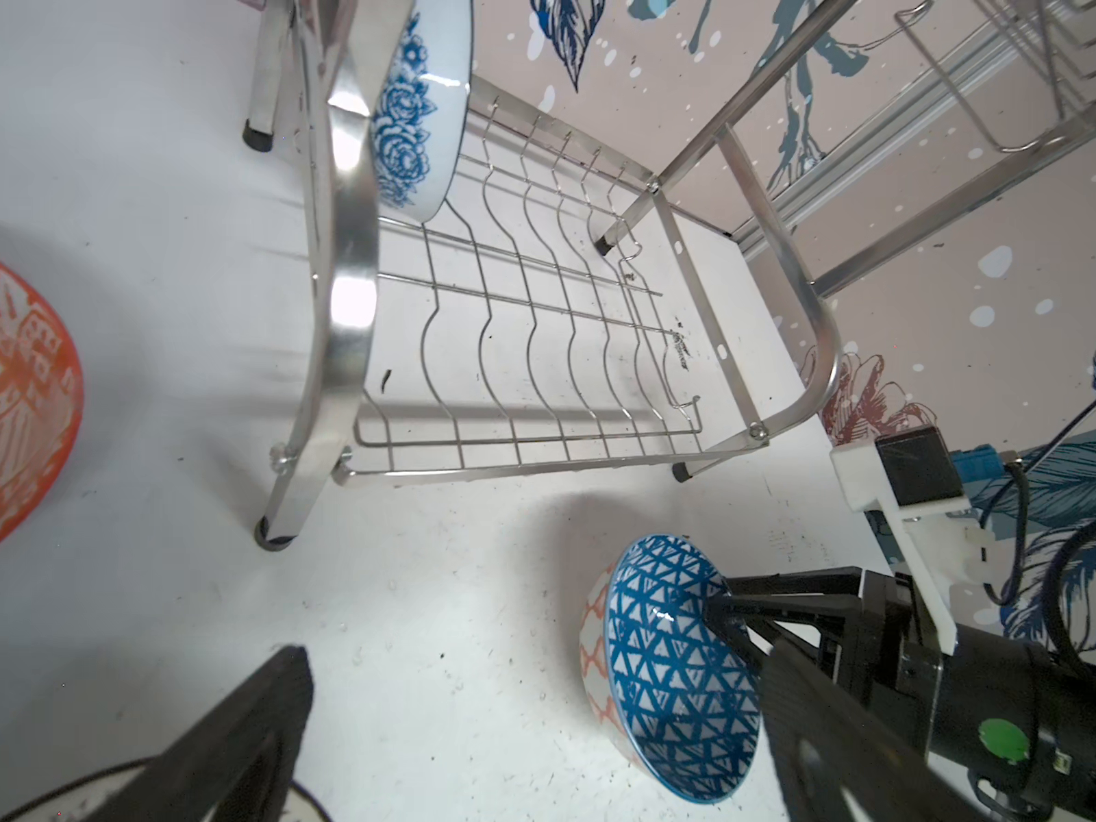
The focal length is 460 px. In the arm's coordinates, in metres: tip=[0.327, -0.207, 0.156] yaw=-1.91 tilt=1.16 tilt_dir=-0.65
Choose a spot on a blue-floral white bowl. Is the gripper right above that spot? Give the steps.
Blue-floral white bowl: pixel (418, 124)
Spot straight below the gripper: (328, 704)
Offset right in the picture ≈ -0.040 m (measured parallel to the ground, though from here the point appears right of the landing spot)
Offset up in the picture ≈ 0.191 m
Picture right, in the arm's axes = (cos(yaw), sin(yaw)) = (cos(-1.91), sin(-1.91)) = (-0.333, -0.943)
Picture up, in the arm's axes = (-sin(yaw), cos(yaw)) = (0.943, -0.333)
Move = offset right · picture right + offset up · picture up = -0.040 · (-0.333, -0.943) + 0.191 · (0.943, -0.333) = (0.193, -0.026) m
Goal = tip + move = (0.327, -0.207) + (0.193, -0.026) = (0.520, -0.233) m
Distance to move = √(0.193² + (-0.026)²) = 0.195 m
Lined up (within 0.02 m)? 0.195 ≥ 0.02, so no
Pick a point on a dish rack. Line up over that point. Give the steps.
Dish rack: pixel (523, 364)
Spot straight below the gripper: (328, 704)
Offset right in the picture ≈ 0.090 m
Offset up in the picture ≈ 0.199 m
Picture right, in the arm's axes = (cos(yaw), sin(yaw)) = (cos(-1.91), sin(-1.91)) = (-0.333, -0.943)
Picture up, in the arm's axes = (-sin(yaw), cos(yaw)) = (0.943, -0.333)
Move = offset right · picture right + offset up · picture up = 0.090 · (-0.333, -0.943) + 0.199 · (0.943, -0.333) = (0.158, -0.151) m
Goal = tip + move = (0.327, -0.207) + (0.158, -0.151) = (0.485, -0.358) m
Distance to move = √(0.158² + (-0.151)²) = 0.219 m
Already lined up (within 0.02 m)? 0.219 ≥ 0.02, so no
